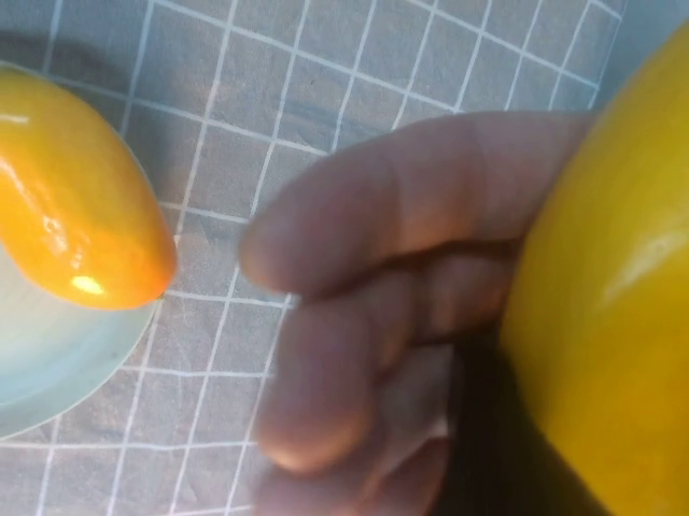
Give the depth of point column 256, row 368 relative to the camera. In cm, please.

The depth is 42.6 cm.

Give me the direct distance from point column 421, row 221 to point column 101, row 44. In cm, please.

It's about 27.4 cm.

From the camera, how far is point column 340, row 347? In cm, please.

Around 9.4 cm.

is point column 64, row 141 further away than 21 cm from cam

Yep

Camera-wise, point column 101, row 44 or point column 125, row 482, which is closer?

Point column 101, row 44 is nearer.

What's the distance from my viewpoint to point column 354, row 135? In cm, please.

That's 43.0 cm.

